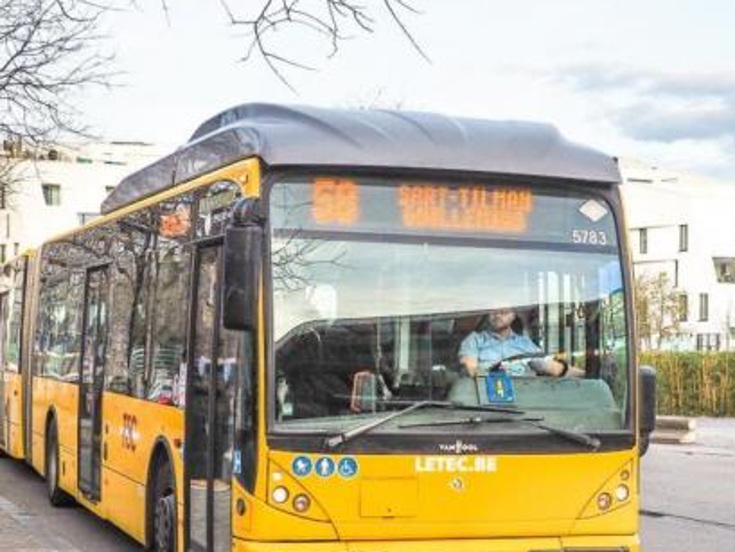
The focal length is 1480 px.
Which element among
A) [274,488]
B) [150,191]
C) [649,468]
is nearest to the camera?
[274,488]

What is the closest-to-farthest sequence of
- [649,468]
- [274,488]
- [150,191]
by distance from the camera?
[274,488]
[150,191]
[649,468]

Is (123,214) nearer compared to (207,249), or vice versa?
(207,249)

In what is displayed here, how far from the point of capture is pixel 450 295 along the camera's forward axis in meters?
8.49

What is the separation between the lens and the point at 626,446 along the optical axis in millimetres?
8746

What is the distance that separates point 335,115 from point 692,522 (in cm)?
758

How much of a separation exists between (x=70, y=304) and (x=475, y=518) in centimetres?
744

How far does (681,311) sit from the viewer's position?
79867 mm

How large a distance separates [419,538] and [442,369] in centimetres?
95

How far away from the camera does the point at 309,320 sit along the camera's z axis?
8.27 m

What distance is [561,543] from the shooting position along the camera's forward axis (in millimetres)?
8571

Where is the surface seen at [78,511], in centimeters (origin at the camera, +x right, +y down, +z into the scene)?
(-297, 242, 1525)

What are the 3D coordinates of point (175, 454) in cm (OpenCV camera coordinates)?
(-126, 117, 974)

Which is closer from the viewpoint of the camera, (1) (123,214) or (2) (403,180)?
(2) (403,180)

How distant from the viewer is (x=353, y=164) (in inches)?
335

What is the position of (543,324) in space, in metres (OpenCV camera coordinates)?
(1.02, 0.28, 8.64)

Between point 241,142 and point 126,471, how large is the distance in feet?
12.1

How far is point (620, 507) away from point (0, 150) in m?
13.5

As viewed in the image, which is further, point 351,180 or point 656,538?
point 656,538

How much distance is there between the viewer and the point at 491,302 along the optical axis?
856 cm

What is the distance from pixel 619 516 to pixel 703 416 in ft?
92.9

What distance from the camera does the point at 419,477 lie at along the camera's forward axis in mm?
8298

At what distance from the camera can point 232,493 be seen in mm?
8422
